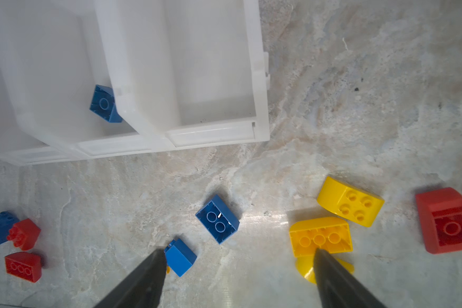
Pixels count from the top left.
Query: Should a centred tool travel towards or away from the left side of the frame to grab the red sloped lego at (443, 208)? Answer in JSON.
Result: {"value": "away from"}
Query: Which way does the small yellow lego brick at (341, 199) travel if it's shoved inward, toward the photo's middle, left or right? Answer in JSON.
Result: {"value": "left"}
Query: To start with the leftmost of the two items in the image, which should the arm pick up, the red sloped lego at (443, 208) or the small yellow lego brick at (341, 199)? Answer in JSON.
Result: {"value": "the small yellow lego brick"}
